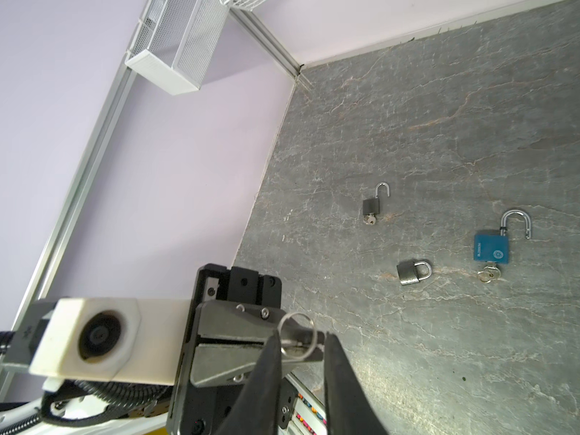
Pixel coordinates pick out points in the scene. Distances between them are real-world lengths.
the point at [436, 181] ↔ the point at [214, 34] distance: 20 in
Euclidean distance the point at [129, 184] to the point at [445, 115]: 26 in
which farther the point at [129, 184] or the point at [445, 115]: The point at [129, 184]
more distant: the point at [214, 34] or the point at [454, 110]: The point at [214, 34]
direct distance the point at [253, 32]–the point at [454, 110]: 23 in
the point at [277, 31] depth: 27 in
